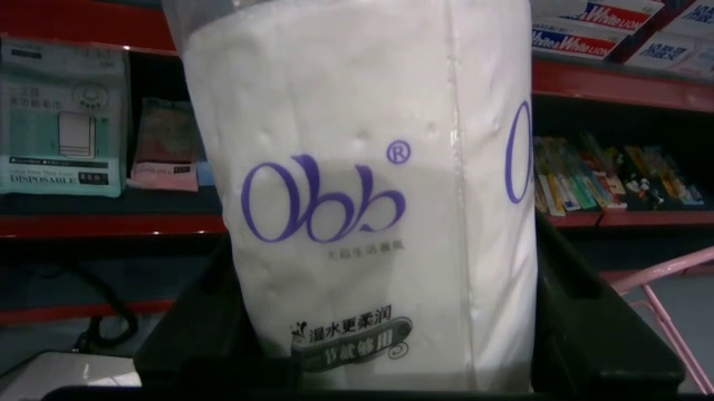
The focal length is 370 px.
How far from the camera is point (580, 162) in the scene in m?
0.96

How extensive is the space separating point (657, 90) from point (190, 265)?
3.454 ft

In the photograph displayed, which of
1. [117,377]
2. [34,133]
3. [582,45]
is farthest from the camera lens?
[117,377]

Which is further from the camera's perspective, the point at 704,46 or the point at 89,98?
the point at 89,98

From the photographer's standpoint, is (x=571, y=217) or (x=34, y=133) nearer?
(x=34, y=133)

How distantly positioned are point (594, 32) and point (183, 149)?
680 millimetres

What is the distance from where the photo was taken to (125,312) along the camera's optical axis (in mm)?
919

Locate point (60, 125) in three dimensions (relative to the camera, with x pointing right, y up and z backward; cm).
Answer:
(-49.5, 13.0, -60.7)

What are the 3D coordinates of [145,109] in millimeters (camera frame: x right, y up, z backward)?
(-411, 182, -709)

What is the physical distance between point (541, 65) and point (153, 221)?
67.6 centimetres

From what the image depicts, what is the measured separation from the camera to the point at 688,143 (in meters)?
1.08

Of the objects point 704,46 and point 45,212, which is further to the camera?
point 45,212

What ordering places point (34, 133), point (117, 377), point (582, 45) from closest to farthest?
1. point (582, 45)
2. point (34, 133)
3. point (117, 377)

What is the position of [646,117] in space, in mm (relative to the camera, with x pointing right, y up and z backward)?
(824, 239, -1012)

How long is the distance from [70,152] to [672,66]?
0.94 metres

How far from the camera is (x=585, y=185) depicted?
3.018ft

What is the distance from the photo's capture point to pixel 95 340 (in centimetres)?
91.2

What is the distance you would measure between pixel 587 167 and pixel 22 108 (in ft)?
4.00

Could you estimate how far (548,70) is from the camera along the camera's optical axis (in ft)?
1.45

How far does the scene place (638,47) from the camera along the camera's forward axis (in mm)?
459

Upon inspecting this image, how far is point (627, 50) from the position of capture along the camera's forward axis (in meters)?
0.46

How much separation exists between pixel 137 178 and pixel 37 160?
0.15 meters

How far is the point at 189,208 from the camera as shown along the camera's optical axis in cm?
68.3
